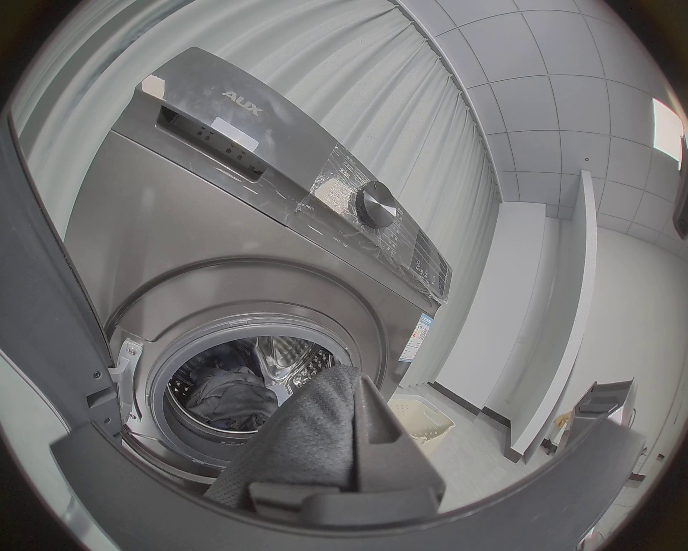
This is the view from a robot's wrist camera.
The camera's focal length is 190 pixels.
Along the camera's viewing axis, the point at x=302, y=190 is 17.1 cm out.
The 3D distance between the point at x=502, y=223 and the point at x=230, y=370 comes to 331.1 cm.
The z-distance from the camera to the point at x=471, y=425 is 124.7 cm.
